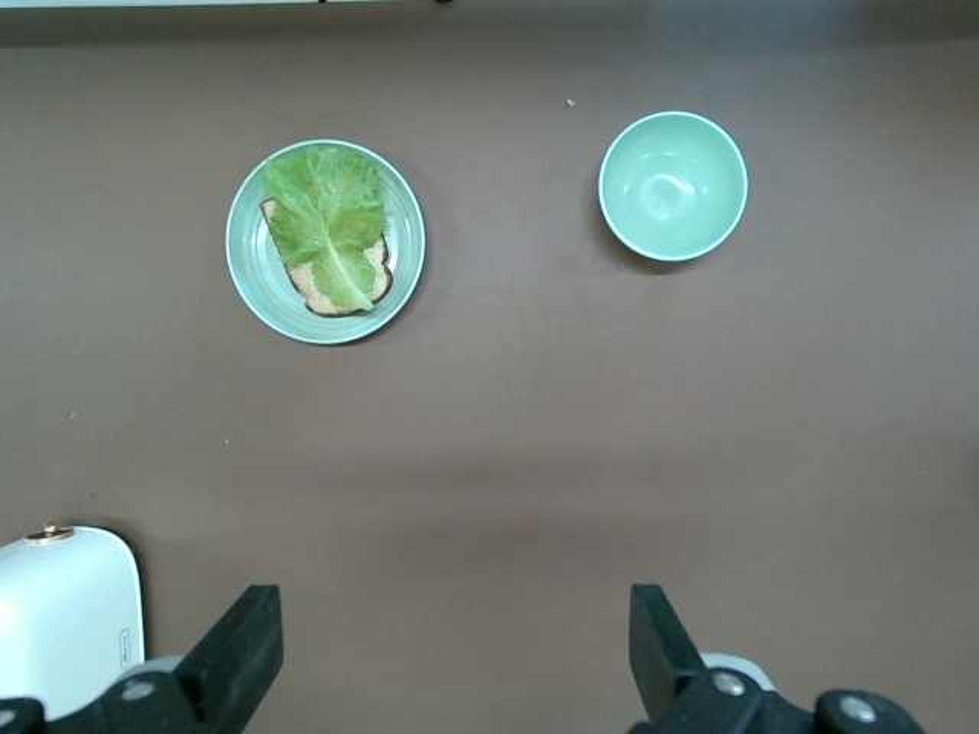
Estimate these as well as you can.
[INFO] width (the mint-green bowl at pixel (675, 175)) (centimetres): 13
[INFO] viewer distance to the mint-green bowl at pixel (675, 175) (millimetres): 573
